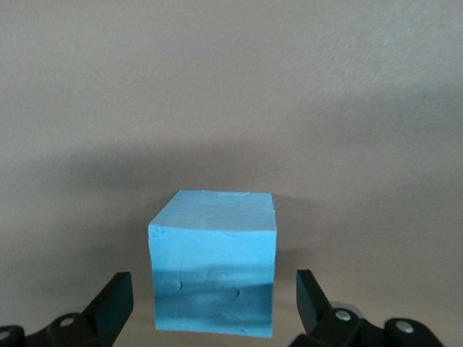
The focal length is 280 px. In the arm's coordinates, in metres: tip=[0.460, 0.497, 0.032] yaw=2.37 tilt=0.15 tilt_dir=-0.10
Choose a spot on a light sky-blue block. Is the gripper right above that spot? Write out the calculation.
Light sky-blue block: pixel (213, 261)
Going straight down, the gripper lands at: (214, 276)
Gap right in the picture ≈ 0.006 m
Gap up in the picture ≈ 0.028 m
Picture right, in the arm's axes = (cos(yaw), sin(yaw)) = (cos(2.37), sin(2.37)) = (-0.717, 0.697)
Picture up, in the arm's axes = (-sin(yaw), cos(yaw)) = (-0.697, -0.717)
Move = gap right × picture right + gap up × picture up = 0.006 × (-0.717, 0.697) + 0.028 × (-0.697, -0.717) = (-0.024, -0.016) m
Goal = tip + move = (0.460, 0.497) + (-0.024, -0.016) = (0.436, 0.481) m
Distance to move = √((-0.024)² + (-0.016)²) = 0.029 m
Lined up (within 0.02 m)? 0.029 ≥ 0.02, so no
